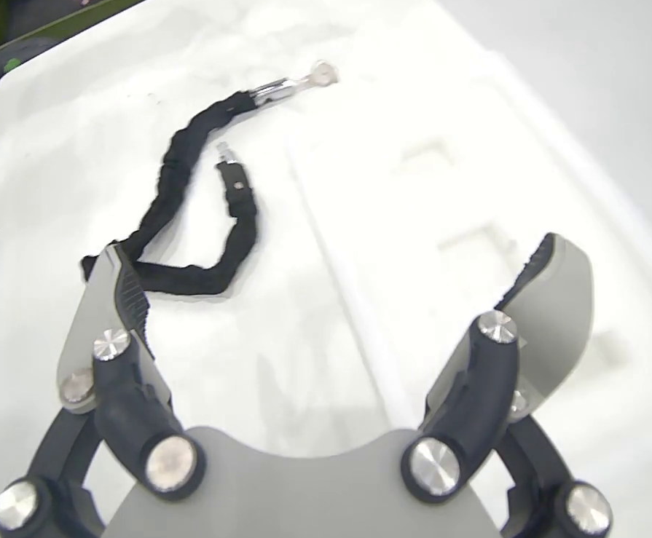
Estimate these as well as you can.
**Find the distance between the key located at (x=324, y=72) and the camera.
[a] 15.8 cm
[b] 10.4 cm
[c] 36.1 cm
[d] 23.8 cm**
c

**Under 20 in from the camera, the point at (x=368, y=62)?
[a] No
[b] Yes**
b

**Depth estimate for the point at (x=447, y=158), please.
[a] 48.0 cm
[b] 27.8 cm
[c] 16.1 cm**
b

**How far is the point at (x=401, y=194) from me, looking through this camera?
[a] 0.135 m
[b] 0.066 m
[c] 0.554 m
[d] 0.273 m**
d

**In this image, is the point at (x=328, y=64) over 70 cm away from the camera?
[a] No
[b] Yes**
a

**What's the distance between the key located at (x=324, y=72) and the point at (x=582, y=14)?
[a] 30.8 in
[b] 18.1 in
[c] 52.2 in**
c

